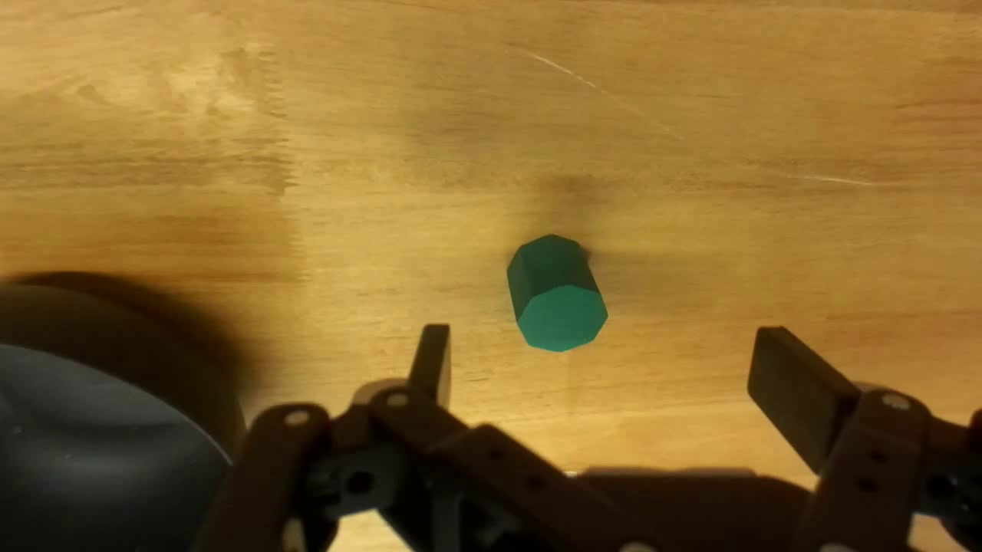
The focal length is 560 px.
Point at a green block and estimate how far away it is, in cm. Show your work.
Position in the image: (557, 301)
Opposite edges: (533, 241), (573, 348)
Size in the image = sqrt((573 - 533)^2 + (348 - 241)^2) = 114 px
Real size ≈ 5.1 cm
Depth = focal length * real size / size in the image = 560 * 5.1 / 114 = 25.1 cm
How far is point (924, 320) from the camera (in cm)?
32.6
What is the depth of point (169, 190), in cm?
22.7
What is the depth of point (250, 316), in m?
0.269
